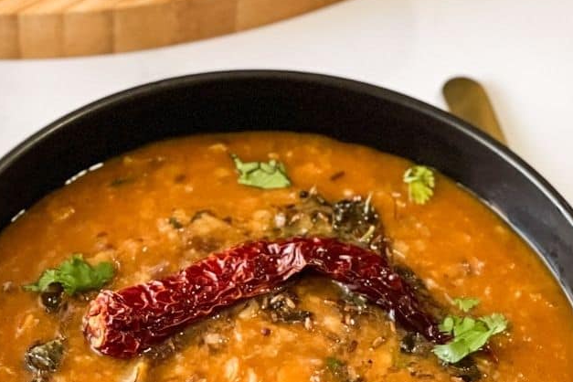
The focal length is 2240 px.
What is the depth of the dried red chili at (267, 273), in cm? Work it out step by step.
Edge pixels: (82, 319), (428, 301)
Physical size ≈ 7.4 cm
Apparent size = sqrt((428 - 82)^2 + (319 - 301)^2) = 346 px
Depth = focal length * physical size / apparent size = 2240 * 7.4 / 346 = 47.9 cm
